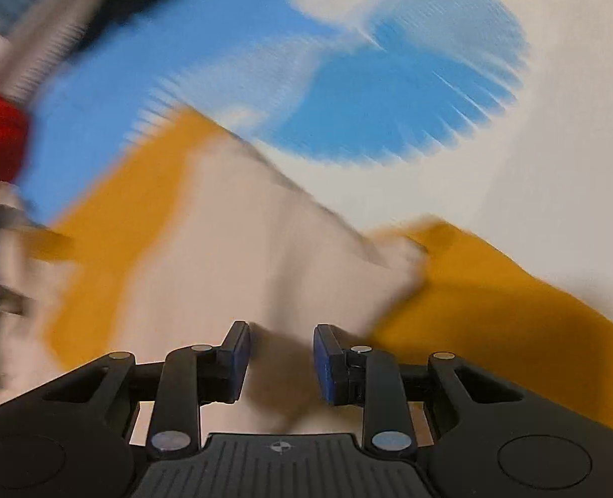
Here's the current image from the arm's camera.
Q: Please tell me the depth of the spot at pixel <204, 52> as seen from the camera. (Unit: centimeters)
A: 39.0 centimeters
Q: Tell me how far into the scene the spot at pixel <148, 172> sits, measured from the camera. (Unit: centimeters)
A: 31.6 centimeters
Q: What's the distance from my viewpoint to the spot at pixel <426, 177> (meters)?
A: 0.215 meters
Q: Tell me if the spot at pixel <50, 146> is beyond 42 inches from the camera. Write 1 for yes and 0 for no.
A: 0
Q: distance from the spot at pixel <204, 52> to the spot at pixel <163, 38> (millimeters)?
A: 148 millimeters
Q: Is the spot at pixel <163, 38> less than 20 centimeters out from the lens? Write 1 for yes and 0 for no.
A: 0
